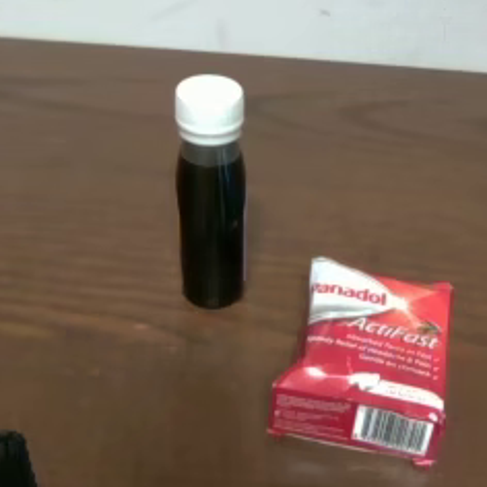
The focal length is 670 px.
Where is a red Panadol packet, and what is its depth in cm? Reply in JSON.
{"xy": [360, 395], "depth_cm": 26.6}
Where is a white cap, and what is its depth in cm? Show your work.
Pixel: (209, 95)
Opposite edges: (209, 75), (209, 145)
Span in the image = 145 - 75 = 70 px
True span ≈ 3.0 cm
Depth = focal length × true span / span in the image = 670 × 3.0 / 70 = 28.7 cm
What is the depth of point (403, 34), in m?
0.592
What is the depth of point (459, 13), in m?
0.582
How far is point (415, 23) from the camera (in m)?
0.587
